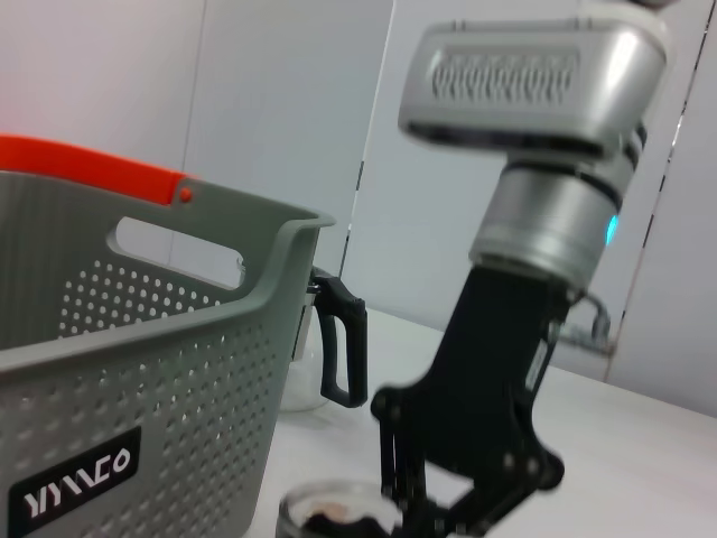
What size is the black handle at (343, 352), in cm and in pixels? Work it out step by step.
Physical size ≈ 10.9 cm
Edges: (337, 277), (348, 407)
Apparent size = √((348 - 337)² + (407 - 277)²) = 130 px
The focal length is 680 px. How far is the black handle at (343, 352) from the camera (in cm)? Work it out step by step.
Depth = focal length · physical size / apparent size = 680 · 10.9 / 130 = 57.0 cm
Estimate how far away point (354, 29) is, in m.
0.851
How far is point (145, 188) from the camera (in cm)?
45.5
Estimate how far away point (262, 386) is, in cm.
35.6
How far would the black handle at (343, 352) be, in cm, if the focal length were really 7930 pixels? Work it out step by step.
Depth = focal length · physical size / apparent size = 7930 · 10.9 / 130 = 664.9 cm
